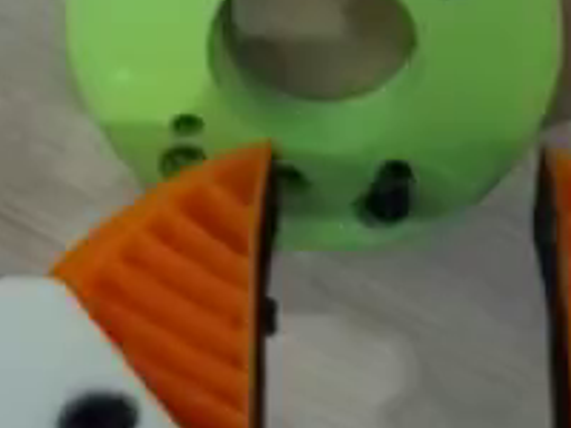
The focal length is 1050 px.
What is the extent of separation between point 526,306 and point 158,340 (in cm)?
11.1

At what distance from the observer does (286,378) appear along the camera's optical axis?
0.265m

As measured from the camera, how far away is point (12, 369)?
153mm

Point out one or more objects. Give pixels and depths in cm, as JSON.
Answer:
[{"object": "lime-green round disc", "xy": [315, 18], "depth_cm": 20.8}]

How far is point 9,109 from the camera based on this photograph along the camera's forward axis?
0.226 m

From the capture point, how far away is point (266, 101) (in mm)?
210

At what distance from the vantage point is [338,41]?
0.210 meters

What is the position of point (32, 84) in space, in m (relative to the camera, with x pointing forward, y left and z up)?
(0.223, 0.052, 0.027)

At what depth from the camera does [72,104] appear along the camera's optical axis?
224mm

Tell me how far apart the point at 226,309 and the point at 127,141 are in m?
0.060

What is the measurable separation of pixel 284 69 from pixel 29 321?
0.258 feet

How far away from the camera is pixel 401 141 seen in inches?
7.98

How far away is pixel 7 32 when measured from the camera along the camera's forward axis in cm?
21.6

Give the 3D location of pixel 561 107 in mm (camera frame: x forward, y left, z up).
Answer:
(216, -58, 23)
